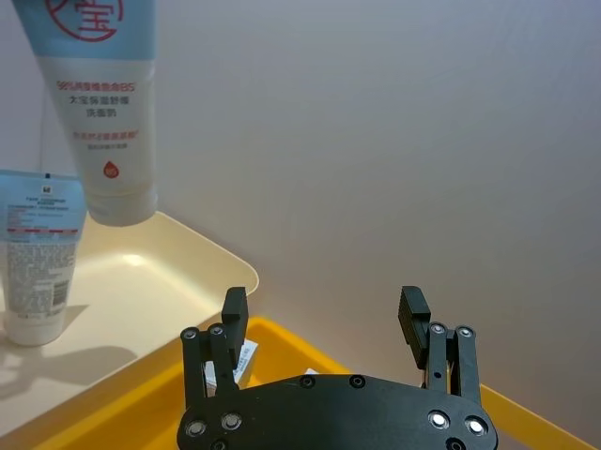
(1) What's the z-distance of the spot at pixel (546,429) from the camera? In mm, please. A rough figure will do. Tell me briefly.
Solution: About 311 mm.
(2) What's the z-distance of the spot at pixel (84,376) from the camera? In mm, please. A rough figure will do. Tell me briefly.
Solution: About 354 mm.
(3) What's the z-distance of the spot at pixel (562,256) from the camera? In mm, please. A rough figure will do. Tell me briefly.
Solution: About 325 mm.
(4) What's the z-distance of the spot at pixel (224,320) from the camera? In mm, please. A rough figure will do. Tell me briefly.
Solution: About 154 mm.
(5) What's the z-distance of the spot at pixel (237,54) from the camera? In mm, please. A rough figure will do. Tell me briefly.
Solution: About 453 mm.
